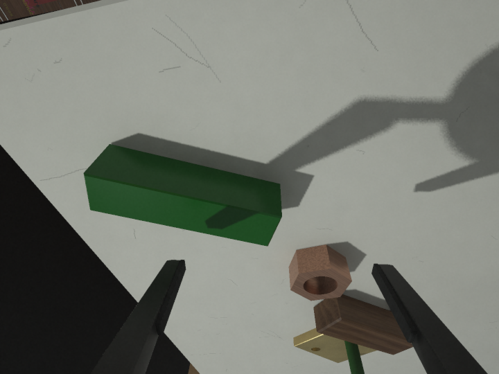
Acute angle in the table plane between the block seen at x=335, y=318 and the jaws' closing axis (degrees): 28
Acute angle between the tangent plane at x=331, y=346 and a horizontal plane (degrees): 0
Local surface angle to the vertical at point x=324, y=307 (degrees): 0
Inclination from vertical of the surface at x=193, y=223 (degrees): 90
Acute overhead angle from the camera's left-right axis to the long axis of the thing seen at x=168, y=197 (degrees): 14
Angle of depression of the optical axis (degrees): 51
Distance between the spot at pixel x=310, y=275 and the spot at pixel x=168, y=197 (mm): 113
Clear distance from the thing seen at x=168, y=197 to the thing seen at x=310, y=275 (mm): 45
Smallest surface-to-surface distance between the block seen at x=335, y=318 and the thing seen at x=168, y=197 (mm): 112
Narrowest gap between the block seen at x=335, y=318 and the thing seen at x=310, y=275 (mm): 27
